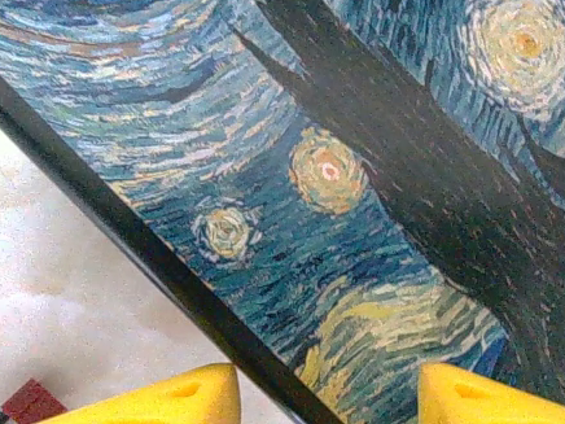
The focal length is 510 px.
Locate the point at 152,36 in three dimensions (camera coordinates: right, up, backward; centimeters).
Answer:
(-2.1, 2.9, -8.5)

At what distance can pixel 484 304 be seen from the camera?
0.100 metres

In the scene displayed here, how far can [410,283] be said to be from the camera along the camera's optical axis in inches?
3.74

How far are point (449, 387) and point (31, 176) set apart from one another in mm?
135

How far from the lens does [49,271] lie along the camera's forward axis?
0.159m

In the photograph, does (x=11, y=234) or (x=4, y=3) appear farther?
(x=11, y=234)

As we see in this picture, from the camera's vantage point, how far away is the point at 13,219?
158 mm

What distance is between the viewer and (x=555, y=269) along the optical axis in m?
0.105

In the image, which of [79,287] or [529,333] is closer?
[529,333]

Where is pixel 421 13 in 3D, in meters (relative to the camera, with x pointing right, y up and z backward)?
(0.028, 0.040, -0.100)

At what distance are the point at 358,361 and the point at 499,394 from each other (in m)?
0.025

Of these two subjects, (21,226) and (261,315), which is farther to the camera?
(21,226)

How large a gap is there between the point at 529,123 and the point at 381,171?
0.037m

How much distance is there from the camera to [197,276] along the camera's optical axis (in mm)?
85

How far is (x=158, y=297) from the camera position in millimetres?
166

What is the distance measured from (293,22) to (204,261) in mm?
45

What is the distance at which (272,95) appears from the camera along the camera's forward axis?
0.294 feet

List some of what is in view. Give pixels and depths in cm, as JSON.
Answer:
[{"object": "worktop", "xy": [31, 265], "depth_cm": 15.8}, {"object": "small reddish scrap", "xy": [31, 401], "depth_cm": 14.8}]
